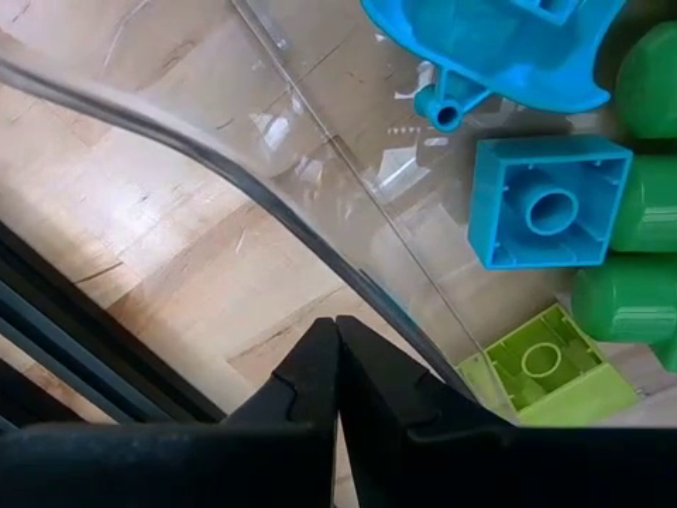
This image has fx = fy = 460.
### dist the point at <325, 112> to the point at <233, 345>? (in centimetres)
9.1 cm

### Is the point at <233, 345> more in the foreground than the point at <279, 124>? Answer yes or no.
no

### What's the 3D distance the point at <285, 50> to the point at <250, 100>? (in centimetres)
1.7 cm

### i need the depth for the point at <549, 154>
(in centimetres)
12.4 cm

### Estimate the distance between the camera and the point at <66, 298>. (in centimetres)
15.6 cm

